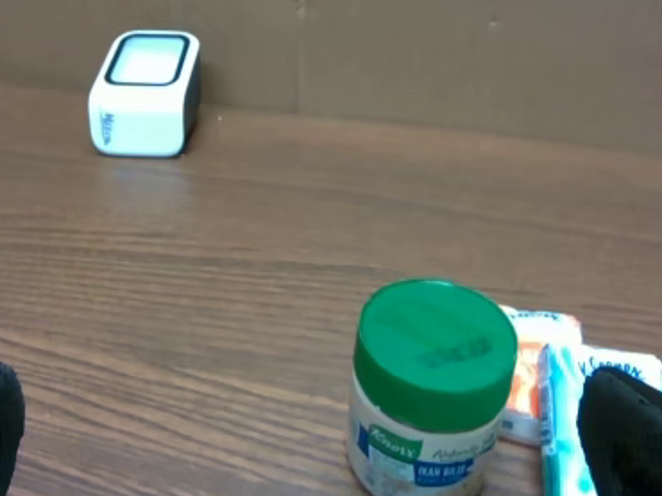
(1) how far is the hand from the green ribbed cap at (x=435, y=353) at the finger tips
Report lengths in cm.
Solution: 14.6 centimetres.
